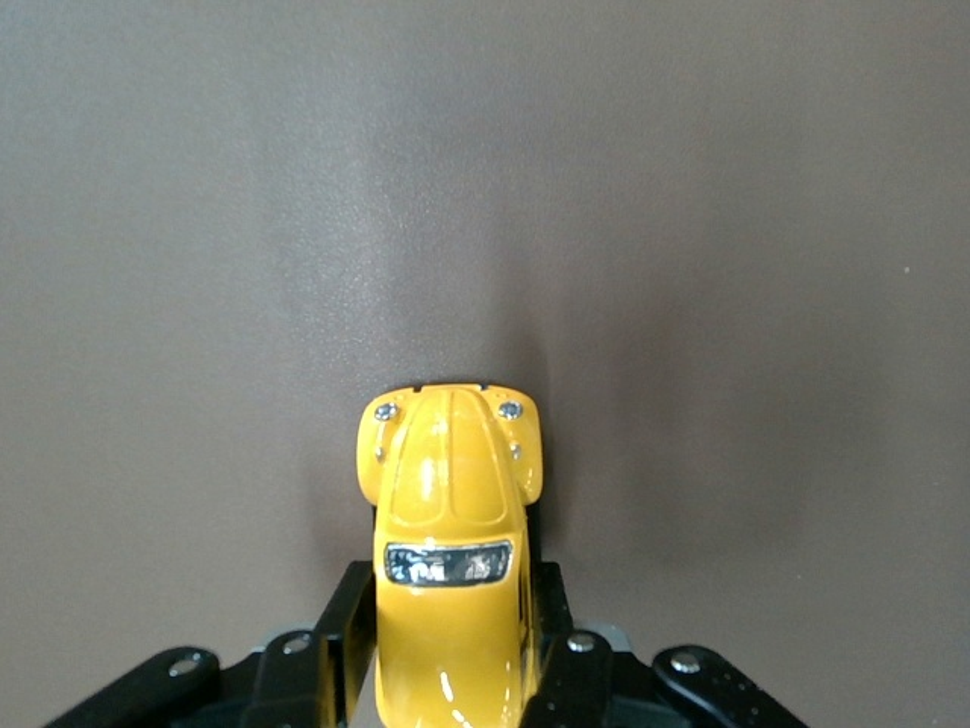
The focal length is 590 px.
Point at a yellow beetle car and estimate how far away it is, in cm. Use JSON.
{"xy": [449, 454], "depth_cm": 14.1}
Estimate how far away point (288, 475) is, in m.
0.165
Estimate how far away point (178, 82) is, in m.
0.150
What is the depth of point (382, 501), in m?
0.143
